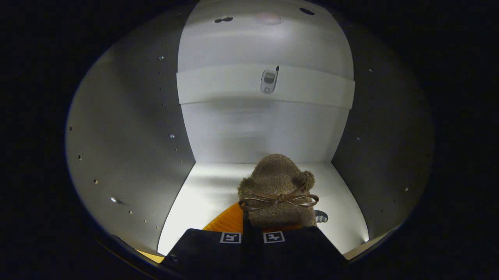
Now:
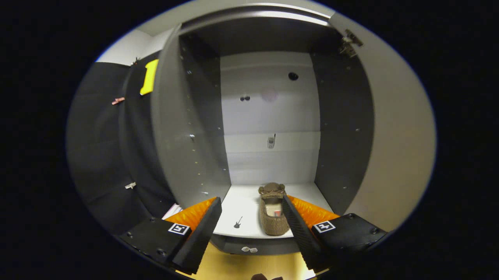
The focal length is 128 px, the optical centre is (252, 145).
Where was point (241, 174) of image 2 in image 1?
[211, 142]
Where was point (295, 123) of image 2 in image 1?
[314, 57]
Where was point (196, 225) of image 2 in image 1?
on the gripper
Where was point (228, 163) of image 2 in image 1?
[184, 123]
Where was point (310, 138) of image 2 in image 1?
[337, 87]
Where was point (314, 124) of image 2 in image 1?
[344, 68]
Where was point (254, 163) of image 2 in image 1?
[234, 123]
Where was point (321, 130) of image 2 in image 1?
[354, 78]
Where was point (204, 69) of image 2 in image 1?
out of view
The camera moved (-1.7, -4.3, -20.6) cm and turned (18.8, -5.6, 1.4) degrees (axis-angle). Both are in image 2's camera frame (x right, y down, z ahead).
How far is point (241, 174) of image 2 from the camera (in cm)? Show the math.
Match in image 1: (211, 142)
Lens distortion: too large to triangulate
Depth ~ 45.0 cm
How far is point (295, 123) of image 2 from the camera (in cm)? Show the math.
Match in image 1: (314, 57)
Lens distortion: too large to triangulate
Depth ~ 39.9 cm
